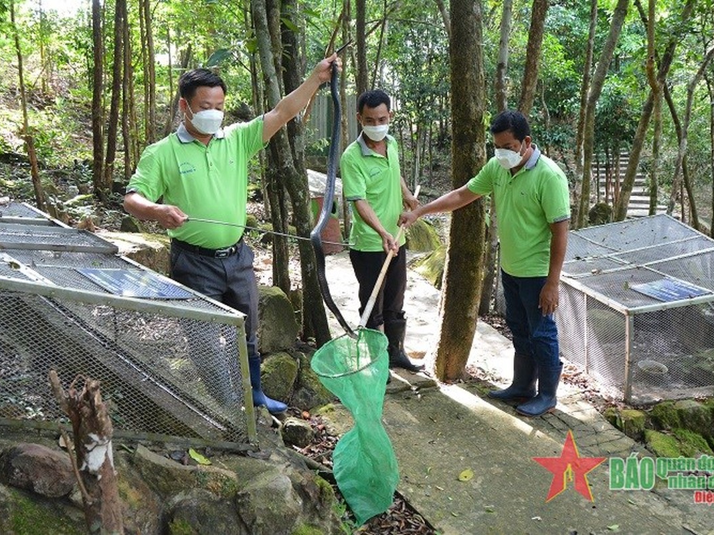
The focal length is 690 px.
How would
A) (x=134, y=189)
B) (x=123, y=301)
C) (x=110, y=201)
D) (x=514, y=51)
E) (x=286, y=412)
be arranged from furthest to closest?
1. (x=514, y=51)
2. (x=110, y=201)
3. (x=286, y=412)
4. (x=134, y=189)
5. (x=123, y=301)

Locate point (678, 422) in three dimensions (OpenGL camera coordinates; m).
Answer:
(2.23, -1.08, -4.75)

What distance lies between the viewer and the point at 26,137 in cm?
690

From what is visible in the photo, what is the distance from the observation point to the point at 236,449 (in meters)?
2.99

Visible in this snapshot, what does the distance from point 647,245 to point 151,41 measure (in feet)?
21.5

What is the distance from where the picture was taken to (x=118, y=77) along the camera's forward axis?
28.3 feet

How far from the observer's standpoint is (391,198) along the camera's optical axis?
4.43 metres

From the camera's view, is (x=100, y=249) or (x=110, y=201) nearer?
(x=100, y=249)

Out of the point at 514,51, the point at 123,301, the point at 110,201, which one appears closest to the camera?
the point at 123,301

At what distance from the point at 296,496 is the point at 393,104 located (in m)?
11.8

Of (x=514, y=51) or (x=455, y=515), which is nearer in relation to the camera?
(x=455, y=515)

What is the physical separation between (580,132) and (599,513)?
187 inches

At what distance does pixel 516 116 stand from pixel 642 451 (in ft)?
7.09

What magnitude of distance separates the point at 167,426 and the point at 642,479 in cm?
267

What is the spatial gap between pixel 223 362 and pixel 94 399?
1198mm

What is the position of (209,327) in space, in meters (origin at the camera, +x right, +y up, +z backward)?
(-0.60, -0.24, -2.84)

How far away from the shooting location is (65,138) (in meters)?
11.5

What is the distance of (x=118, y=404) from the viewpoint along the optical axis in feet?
9.01

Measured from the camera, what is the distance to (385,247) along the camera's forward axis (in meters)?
4.12

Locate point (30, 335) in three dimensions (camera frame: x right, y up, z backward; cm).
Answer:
(-119, -25, -255)

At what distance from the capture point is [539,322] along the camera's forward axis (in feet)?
13.7

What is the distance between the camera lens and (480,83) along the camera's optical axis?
4.46 metres
